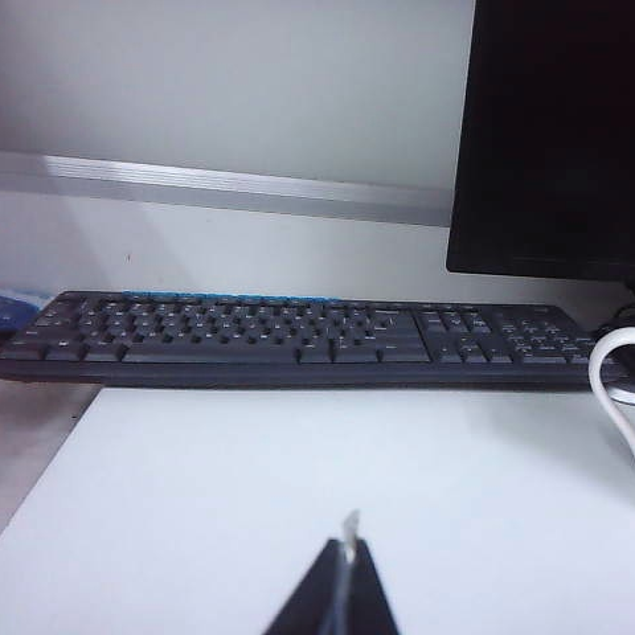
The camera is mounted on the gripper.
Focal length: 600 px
Straight-line distance, gripper fingertips to the black keyboard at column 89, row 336?
A. 0.38 metres
B. 0.25 metres
Answer: A. 0.38 metres
